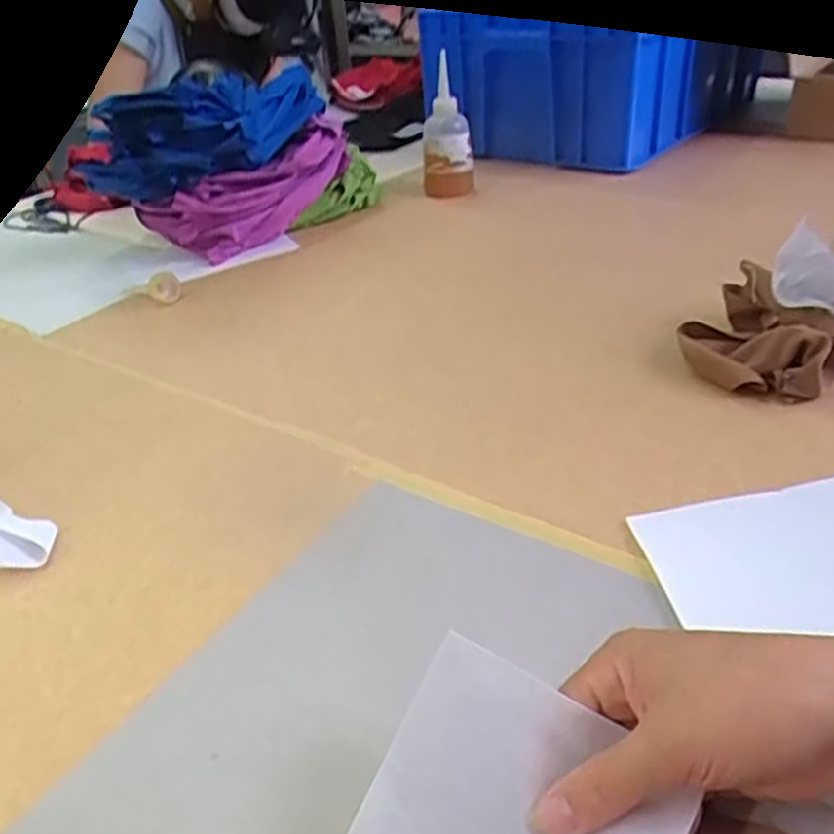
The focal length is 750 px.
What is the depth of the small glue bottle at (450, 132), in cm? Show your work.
Endpoints: (444, 48), (444, 198)
Actual span: about 18.5 cm
Span in the image = 198 - 48 = 150 px
Distance = focal length * actual span / span in the image = 750 * 18.5 / 150 = 92.5 cm
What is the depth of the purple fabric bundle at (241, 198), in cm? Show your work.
Endpoints: (143, 226), (342, 130)
Actual span: about 24.6 cm
Span in the image = sqrt((342 - 143)^2 + (226 - 130)^2) = 221 px
Distance = focal length * actual span / span in the image = 750 * 24.6 / 221 = 83.5 cm
